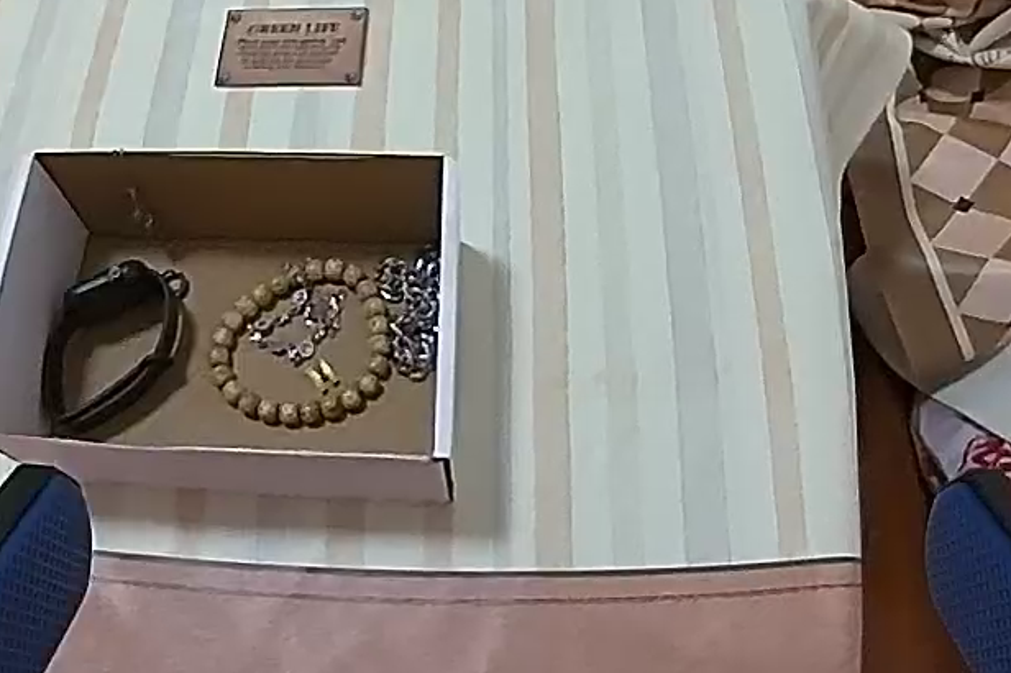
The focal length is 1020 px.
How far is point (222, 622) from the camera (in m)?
0.36
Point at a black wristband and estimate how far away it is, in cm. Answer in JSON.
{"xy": [109, 343], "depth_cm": 41.7}
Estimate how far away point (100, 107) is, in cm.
48.1
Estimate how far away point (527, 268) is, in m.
0.44
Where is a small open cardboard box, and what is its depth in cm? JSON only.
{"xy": [7, 304], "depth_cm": 35.9}
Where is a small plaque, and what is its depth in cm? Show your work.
Location: (296, 46)
Edge pixels: (220, 47), (365, 47)
Span in the image = 365 - 220 = 145 px
Physical span ≈ 7.5 cm
Distance = focal length × physical span / span in the image = 1020 × 7.5 / 145 = 52.8 cm
